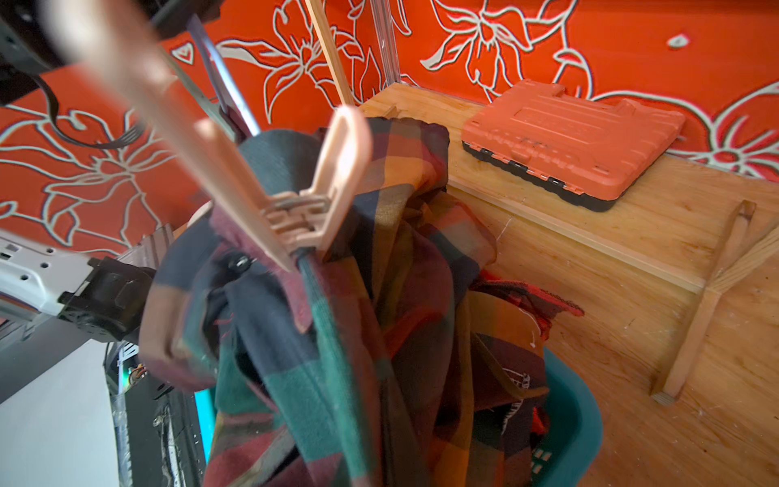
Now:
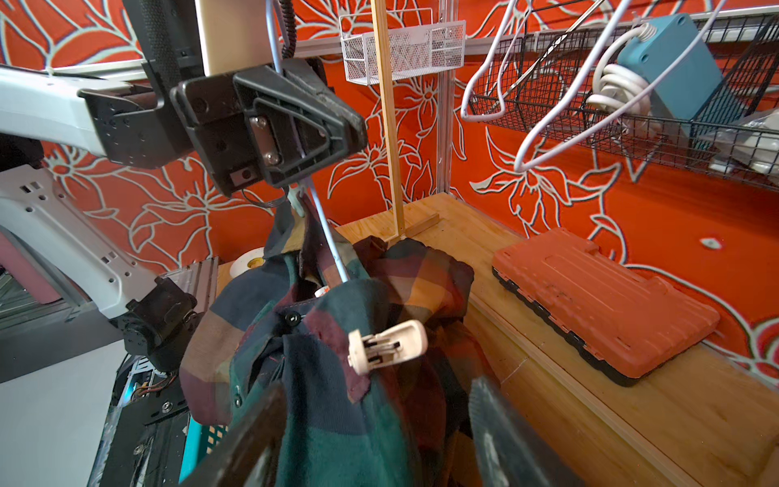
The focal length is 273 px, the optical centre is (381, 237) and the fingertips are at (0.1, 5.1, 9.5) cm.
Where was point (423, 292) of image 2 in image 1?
[398, 170]
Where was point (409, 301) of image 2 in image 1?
[385, 183]
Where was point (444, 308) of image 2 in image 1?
[426, 182]
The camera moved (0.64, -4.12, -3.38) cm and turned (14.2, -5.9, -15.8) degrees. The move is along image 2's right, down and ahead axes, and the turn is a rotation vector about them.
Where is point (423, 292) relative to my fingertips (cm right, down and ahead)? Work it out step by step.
Match in image 1: (398, 170)
Lens distortion: small, but non-square pixels can throw off triangulation
Depth by eye ~ 28.8 cm
Right of the camera ~ 4.5 cm
Down from the camera ~ 5.4 cm
From the fingertips = (right, down, depth) - fingertips = (4.5, 5.4, 28.8) - (0.1, 5.1, 9.5) = (4.4, 0.3, 19.3) cm
Would the fingertips close on that exact spot? no
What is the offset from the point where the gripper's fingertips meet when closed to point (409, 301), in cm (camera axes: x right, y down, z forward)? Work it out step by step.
Match in image 1: (385, 183)
Lens distortion: small, but non-square pixels can throw off triangulation
Depth by eye ~ 27.8 cm
Right of the camera ~ 2.9 cm
Down from the camera ~ 6.0 cm
From the fingertips = (right, down, depth) - fingertips = (2.9, 6.0, 27.8) - (0.1, 5.1, 9.5) = (2.8, 0.9, 18.3) cm
Would the fingertips close on that exact spot? no
